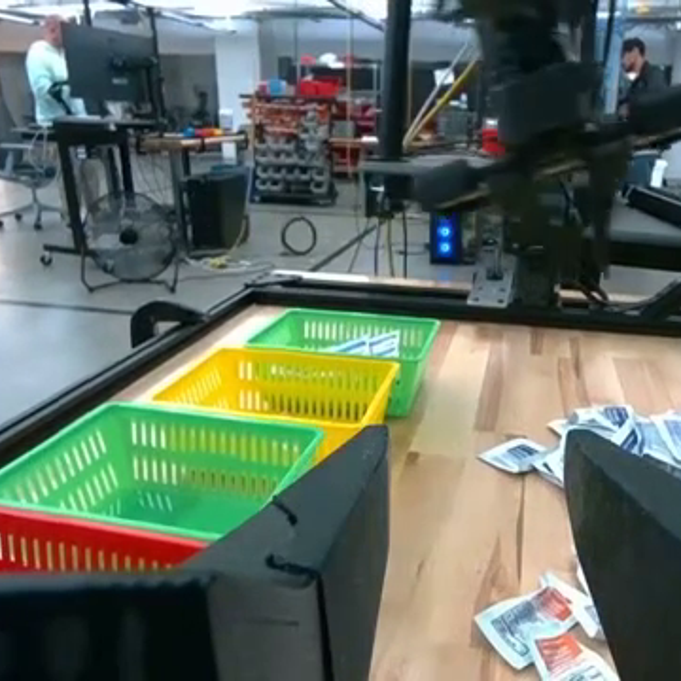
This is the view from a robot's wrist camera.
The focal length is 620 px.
Input: For a straight-on approach to the green basket at (171, 471), what lateral and vertical repositioning does the gripper need first?
Output: Shift it 17.9 cm left and 15.9 cm down.
Input: if the hand moves 10 cm straight ahead, does it still fall short of the green basket at (171, 471)
Output: Yes.
